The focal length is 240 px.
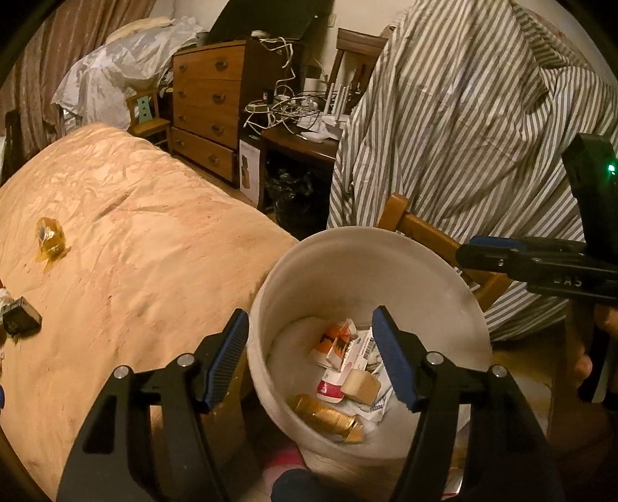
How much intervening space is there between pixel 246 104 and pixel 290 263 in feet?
3.389

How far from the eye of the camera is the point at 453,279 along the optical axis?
26.4 centimetres

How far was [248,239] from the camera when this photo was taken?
27.4 centimetres

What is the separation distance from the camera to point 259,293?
18.2cm

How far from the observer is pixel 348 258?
0.991 feet

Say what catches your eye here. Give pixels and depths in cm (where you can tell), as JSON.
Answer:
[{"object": "bed", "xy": [155, 232], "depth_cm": 25.0}, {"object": "amber wrapper", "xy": [50, 237]}, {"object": "white bucket", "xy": [270, 294]}]

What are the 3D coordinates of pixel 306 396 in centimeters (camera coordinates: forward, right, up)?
(28.5, -0.8, -19.5)

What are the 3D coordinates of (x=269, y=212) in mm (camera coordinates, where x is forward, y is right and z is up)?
(1129, -207, 210)

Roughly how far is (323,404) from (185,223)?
30.2cm

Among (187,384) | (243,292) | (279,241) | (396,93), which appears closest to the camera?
(187,384)

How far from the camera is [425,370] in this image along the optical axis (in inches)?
2.77

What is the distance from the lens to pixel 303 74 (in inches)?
39.44

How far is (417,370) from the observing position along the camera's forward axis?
2.81 inches

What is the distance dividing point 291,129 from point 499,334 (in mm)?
1127

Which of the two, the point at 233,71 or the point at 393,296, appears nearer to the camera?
the point at 393,296

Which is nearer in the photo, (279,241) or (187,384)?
(187,384)

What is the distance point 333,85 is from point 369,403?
3.803 feet

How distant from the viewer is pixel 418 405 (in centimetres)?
6.0
